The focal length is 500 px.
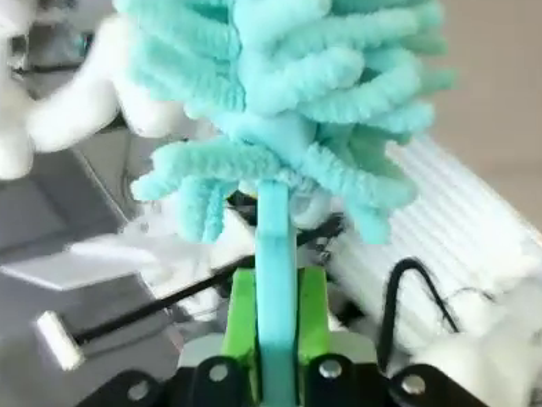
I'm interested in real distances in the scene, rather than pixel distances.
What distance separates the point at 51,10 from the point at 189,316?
1089 millimetres

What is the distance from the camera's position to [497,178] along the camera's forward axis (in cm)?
69.3

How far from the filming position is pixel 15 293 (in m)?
3.438

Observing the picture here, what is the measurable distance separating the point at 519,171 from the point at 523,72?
0.145 metres

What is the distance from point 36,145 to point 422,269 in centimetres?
85.8

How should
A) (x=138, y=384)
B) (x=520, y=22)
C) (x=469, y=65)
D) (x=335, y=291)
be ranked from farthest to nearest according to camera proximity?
1. (x=335, y=291)
2. (x=469, y=65)
3. (x=520, y=22)
4. (x=138, y=384)

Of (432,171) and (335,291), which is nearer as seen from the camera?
(432,171)

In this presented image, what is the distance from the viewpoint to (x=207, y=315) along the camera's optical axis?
144.6 cm

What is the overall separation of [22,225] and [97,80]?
3.372 m

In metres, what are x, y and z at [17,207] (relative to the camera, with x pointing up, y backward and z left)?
(-0.063, -3.852, 2.150)

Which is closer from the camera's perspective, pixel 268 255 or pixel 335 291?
pixel 268 255

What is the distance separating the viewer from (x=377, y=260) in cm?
108.0

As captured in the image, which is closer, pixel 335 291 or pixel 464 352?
pixel 464 352

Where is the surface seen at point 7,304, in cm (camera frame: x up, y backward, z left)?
(-78.4, -333.4, 197.0)

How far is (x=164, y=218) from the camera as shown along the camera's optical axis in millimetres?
1436

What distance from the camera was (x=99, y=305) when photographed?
3636 millimetres

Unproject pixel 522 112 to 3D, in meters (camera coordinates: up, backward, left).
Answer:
(0.124, -0.635, -0.356)

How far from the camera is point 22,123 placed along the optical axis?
0.949 metres

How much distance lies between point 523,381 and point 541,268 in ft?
0.793

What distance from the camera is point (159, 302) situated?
70.7cm

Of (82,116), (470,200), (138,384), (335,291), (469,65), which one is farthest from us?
(335,291)

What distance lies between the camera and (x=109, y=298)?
145.12 inches

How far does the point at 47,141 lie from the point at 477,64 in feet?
2.783
